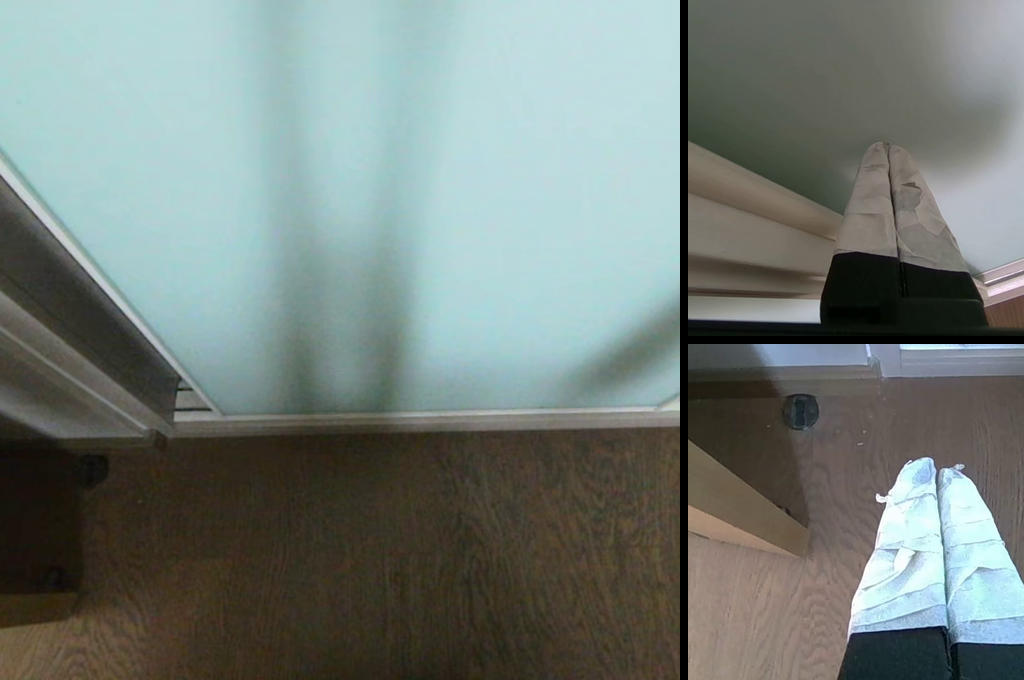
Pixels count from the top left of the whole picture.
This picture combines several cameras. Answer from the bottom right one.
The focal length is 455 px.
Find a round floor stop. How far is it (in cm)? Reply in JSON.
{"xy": [800, 411], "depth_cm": 76.1}
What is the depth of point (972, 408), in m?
0.75
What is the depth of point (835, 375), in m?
0.72
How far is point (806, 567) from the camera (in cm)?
69.8
